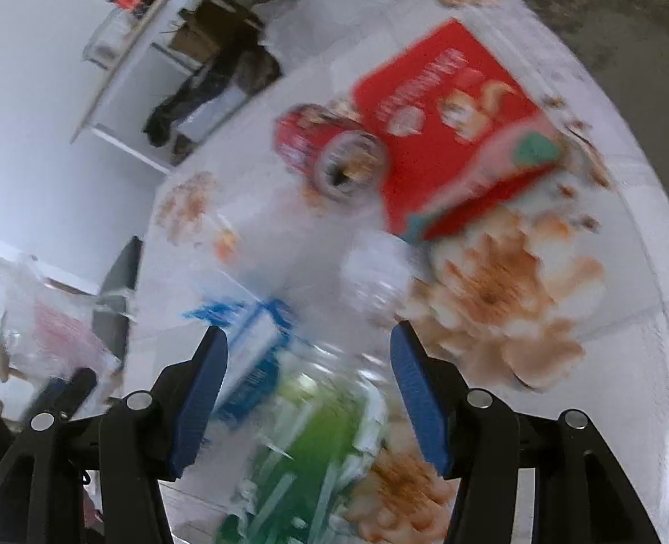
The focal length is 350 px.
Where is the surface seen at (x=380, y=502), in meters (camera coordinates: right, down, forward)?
(0.029, 0.136, 0.174)

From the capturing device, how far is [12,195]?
1.005 metres

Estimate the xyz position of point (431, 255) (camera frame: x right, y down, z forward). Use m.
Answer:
(0.062, -0.010, 0.219)

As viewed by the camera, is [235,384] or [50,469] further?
[235,384]

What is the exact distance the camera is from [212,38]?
1.271m

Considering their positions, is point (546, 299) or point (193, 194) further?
point (193, 194)

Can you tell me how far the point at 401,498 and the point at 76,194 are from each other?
170.7 centimetres

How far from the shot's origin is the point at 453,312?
0.643 feet

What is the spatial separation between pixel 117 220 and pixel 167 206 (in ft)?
3.684

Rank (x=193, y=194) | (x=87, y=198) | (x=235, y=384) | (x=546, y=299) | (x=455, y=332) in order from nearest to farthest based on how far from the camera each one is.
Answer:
1. (x=546, y=299)
2. (x=455, y=332)
3. (x=235, y=384)
4. (x=193, y=194)
5. (x=87, y=198)

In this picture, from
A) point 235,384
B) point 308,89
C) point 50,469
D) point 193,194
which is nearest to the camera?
point 50,469

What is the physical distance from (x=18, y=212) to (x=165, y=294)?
127.7cm

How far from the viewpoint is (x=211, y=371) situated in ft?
0.326

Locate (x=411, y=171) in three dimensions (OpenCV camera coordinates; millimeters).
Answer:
(58, -73, 249)

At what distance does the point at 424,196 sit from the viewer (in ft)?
0.770

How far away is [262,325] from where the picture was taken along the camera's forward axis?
0.244 meters

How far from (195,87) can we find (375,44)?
900 millimetres

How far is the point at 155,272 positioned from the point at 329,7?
3.415 ft

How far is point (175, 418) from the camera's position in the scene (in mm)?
73

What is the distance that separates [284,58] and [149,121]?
52.6 cm

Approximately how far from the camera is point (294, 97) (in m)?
0.418

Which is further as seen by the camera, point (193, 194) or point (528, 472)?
point (193, 194)

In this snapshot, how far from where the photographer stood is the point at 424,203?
0.737 ft
